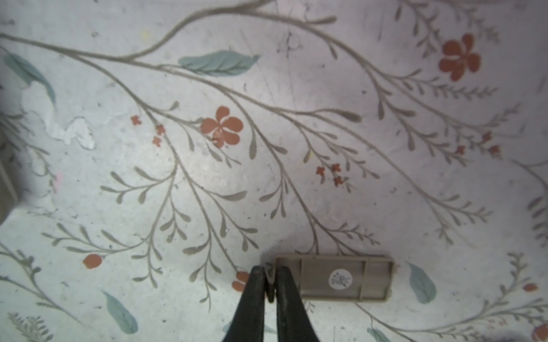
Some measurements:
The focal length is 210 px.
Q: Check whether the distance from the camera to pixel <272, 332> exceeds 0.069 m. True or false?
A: True.
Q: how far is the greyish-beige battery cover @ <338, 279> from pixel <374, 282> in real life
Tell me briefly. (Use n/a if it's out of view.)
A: The 3D distance between pixel <374, 282> and the greyish-beige battery cover @ <338, 279> comes to 0.018 m.
